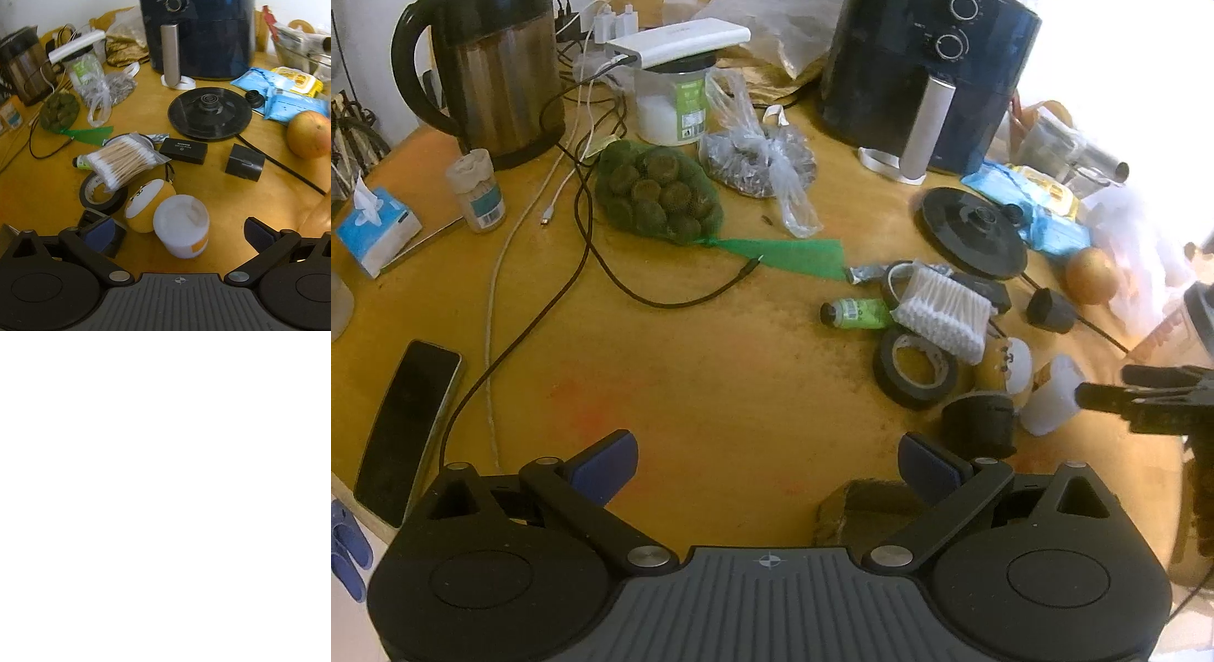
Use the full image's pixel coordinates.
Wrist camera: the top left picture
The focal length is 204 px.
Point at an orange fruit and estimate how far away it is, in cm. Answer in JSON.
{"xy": [311, 134], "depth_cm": 23.6}
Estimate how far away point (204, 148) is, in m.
0.298
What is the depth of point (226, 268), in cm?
20.7
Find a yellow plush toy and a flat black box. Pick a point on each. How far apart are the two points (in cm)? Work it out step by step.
Yellow plush toy: at (146, 205), depth ≈ 21.2 cm
Flat black box: at (183, 150), depth ≈ 29.9 cm
Difference in the image plane ≈ 7.7 cm
Depth difference = 29.9 − 21.2 = 8.7 cm
Straight-line distance = √(difference in the image plane² + depth difference²) = √(7.7² + 8.7²) = 11.6 cm
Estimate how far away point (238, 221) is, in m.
0.238
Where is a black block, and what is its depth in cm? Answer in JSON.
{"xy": [245, 162], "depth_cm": 24.9}
